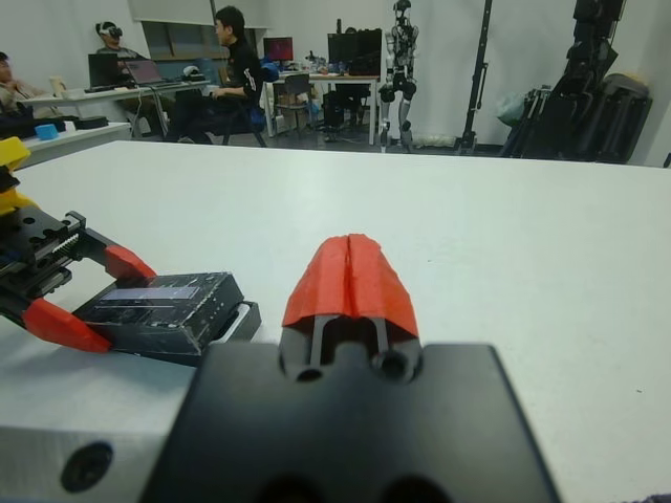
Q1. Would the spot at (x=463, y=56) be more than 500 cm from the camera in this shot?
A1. No.

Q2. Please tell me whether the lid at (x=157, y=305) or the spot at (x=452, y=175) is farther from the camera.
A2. The spot at (x=452, y=175) is the farther one.

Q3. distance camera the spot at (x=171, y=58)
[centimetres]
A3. 343.7 cm.

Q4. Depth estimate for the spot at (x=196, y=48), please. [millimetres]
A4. I'd say 3631 mm.

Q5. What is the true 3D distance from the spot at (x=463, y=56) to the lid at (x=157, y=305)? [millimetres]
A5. Around 3538 mm.

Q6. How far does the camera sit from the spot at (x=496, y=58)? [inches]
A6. It's 110.3 in away.

